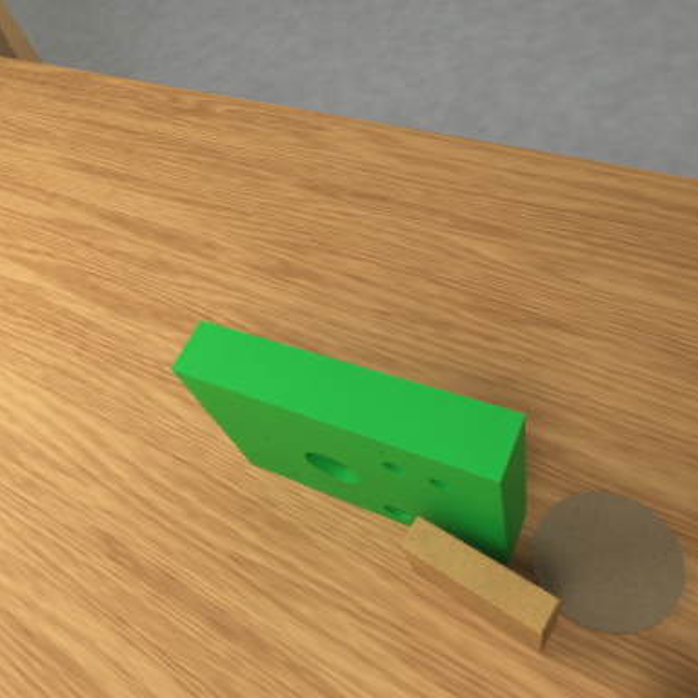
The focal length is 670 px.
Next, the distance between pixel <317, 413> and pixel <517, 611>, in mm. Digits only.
161
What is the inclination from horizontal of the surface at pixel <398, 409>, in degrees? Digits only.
0
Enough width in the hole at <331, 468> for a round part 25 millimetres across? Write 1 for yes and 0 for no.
1
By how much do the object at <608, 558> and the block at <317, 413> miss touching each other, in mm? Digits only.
9
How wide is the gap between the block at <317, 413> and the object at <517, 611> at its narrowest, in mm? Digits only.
7
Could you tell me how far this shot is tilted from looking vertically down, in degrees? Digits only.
35
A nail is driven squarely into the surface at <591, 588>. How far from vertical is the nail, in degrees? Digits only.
0
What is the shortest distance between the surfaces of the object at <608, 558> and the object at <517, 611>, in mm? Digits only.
8
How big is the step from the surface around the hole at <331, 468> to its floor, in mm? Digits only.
9
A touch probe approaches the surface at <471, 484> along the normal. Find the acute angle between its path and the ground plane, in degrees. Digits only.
0
